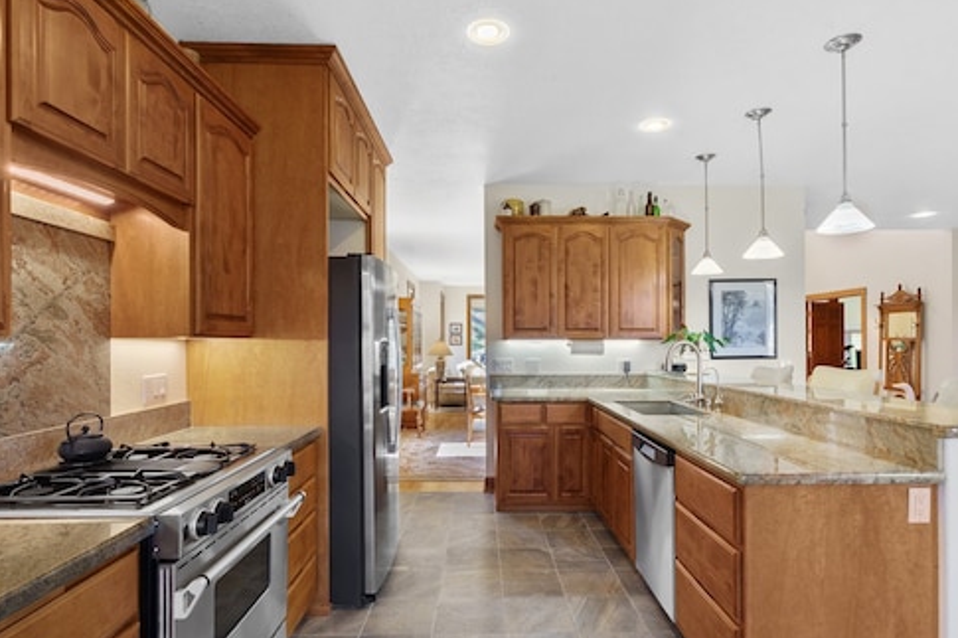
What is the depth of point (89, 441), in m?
1.719
